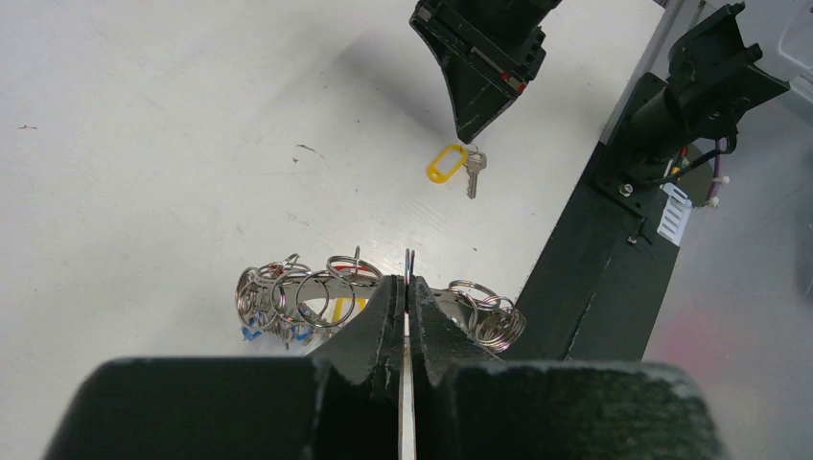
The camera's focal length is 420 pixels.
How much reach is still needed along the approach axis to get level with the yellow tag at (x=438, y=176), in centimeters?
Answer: 21 centimeters along the approach axis.
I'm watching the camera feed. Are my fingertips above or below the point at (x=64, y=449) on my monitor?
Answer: The fingertips appear above the point at (x=64, y=449) in the picture.
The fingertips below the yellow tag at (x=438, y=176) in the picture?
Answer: Yes.
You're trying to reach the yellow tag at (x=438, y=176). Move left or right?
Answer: I'd say right.
